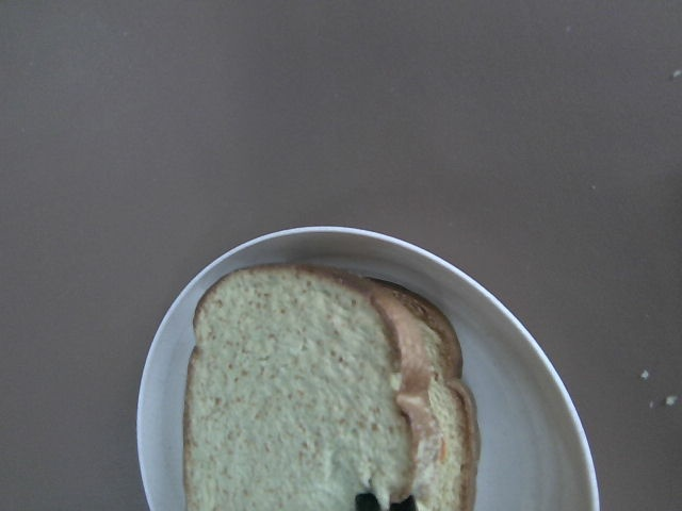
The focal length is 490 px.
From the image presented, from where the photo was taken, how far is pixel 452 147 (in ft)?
0.666

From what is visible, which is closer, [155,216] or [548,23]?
[548,23]

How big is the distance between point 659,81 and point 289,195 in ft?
0.503

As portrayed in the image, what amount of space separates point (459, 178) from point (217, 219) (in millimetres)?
123

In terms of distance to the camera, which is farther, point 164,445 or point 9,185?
point 9,185

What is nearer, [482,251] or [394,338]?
[394,338]

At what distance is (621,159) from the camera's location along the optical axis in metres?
0.179

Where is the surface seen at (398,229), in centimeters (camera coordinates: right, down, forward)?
(2.4, -1.1, 21.4)

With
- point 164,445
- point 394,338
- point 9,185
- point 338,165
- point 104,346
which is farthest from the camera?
point 9,185

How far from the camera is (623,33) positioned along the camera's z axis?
0.579ft

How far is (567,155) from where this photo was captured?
0.611 feet

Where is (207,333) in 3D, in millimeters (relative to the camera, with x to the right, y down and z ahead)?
(-51, 30, 185)

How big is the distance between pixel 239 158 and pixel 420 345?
138mm

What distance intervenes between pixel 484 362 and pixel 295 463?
0.272ft

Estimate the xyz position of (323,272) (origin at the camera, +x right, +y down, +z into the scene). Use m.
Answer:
(-0.006, 0.006, 0.167)

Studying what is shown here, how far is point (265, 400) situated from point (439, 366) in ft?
0.206

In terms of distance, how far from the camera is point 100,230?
285 mm

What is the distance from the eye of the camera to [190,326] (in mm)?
234

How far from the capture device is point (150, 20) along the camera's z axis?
10.29 inches

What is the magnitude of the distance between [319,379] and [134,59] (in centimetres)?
20.9

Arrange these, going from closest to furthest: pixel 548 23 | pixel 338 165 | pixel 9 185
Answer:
pixel 548 23 → pixel 338 165 → pixel 9 185

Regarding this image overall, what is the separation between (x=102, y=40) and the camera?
0.904ft

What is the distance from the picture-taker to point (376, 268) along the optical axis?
0.205m
